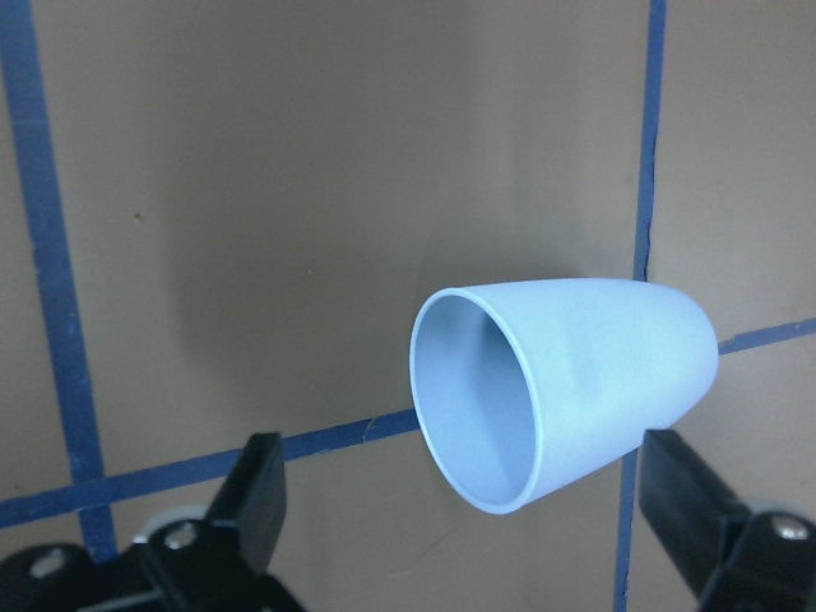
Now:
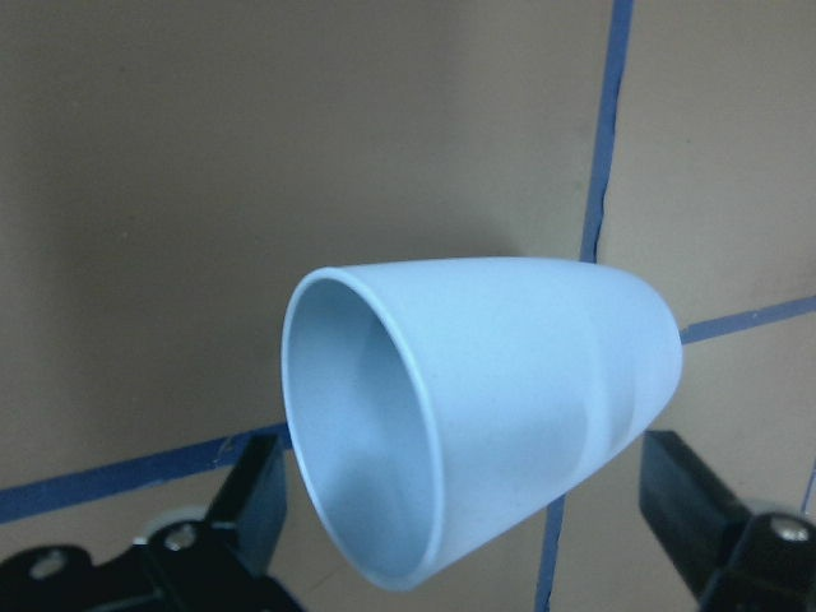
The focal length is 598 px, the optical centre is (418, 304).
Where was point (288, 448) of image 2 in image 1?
[414, 427]
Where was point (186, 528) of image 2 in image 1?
on the gripper
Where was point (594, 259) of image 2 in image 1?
[645, 279]
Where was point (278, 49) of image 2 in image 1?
[407, 141]
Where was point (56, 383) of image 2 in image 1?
[265, 374]
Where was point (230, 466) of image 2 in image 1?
[373, 440]
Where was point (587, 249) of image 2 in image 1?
[638, 272]
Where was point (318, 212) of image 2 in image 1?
[433, 251]
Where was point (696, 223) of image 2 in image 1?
[732, 248]
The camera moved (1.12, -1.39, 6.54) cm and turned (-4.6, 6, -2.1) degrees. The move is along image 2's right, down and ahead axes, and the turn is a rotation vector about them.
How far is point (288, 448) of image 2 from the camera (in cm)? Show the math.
Same point in image 1: (414, 427)
Lens distortion: small
Without the rotation = (414, 427) rotated by (4.6, -6, 2.1) degrees = (348, 377)
Shift in y = 377 - 448 = -71 px
Pixels from centre = 377 - 304 = 73 px
Depth = (focal length · move down - pixels from centre · move ahead) / shift = (598 · (-1.39) - 73 · 6.54) / (-71) = (-831.22 - 477.42) / (-71) = -1308.64 / (-71) = 18.4 cm
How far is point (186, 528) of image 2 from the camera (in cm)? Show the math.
Same point in image 1: it moves with the camera, so can't triangulate
Estimated depth ≈ 10.5 cm
